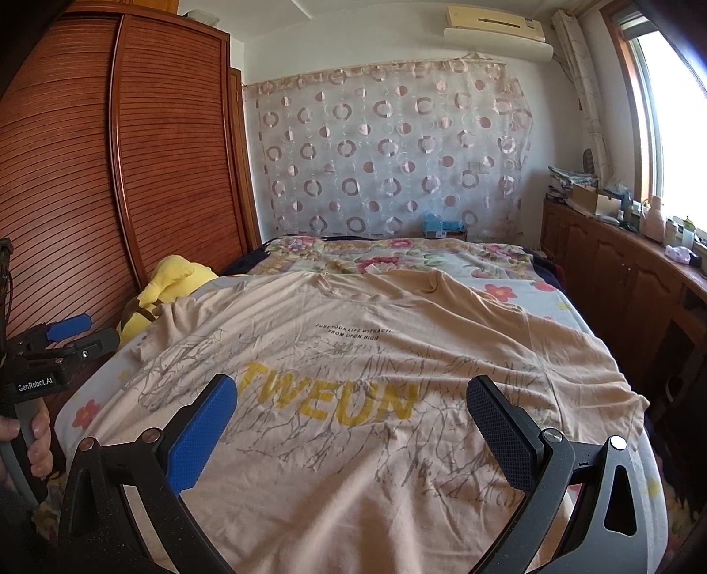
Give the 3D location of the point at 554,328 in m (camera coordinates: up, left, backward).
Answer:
(-0.030, -0.224, -0.239)

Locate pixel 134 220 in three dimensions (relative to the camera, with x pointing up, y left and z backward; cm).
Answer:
(28.1, 76.1, -69.8)

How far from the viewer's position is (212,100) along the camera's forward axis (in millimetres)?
921

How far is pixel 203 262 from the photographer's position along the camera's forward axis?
108.8 centimetres

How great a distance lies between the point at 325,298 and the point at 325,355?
127mm

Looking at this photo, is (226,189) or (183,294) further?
(226,189)

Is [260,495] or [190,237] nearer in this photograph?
[260,495]

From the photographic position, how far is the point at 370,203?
2.02 m

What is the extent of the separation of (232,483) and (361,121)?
216.0 cm

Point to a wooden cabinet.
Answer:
(618, 274)

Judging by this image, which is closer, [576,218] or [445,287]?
[445,287]

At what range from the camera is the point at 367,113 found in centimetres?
167.9

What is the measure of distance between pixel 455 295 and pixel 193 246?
109.1 cm

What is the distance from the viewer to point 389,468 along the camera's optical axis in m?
0.16

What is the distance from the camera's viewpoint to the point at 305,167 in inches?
77.84

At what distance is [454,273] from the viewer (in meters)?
1.05

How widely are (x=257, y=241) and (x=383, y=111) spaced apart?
1.52 metres

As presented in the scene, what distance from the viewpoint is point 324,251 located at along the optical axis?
1.39m
